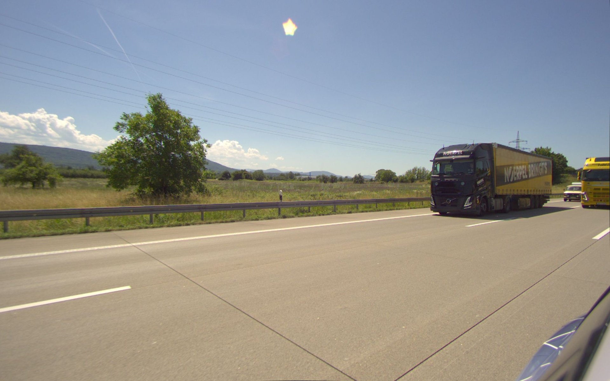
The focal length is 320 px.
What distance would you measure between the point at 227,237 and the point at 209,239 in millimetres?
583

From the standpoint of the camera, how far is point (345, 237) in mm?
9179

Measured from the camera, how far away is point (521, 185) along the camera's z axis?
66.6ft

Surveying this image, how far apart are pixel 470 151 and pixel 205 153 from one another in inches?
799

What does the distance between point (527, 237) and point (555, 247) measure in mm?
1484

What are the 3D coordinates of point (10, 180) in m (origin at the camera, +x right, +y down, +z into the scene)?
(-35.15, -0.75, 38.24)

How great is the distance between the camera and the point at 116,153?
22992 mm

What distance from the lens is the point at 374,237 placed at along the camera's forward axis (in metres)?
9.10

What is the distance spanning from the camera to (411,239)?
28.7 ft

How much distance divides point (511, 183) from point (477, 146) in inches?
184

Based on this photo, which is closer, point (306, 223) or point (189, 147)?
point (306, 223)

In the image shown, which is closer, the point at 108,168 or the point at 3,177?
the point at 108,168

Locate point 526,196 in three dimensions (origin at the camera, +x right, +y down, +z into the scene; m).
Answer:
(15.24, 0.63, 21.33)

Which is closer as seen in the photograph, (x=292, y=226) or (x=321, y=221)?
(x=292, y=226)

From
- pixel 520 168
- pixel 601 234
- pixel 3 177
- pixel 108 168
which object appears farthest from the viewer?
pixel 3 177

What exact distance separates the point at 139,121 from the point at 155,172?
14.9ft

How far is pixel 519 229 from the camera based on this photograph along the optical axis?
11079 mm

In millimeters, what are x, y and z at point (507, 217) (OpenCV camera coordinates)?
(9963, 1434, 15201)

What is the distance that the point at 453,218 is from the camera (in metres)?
14.8

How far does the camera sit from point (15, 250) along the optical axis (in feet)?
23.7

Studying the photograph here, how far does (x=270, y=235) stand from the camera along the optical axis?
9.38m

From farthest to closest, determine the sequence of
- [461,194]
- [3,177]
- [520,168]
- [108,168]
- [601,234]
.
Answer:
[3,177]
[108,168]
[520,168]
[461,194]
[601,234]

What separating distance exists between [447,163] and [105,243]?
17283mm
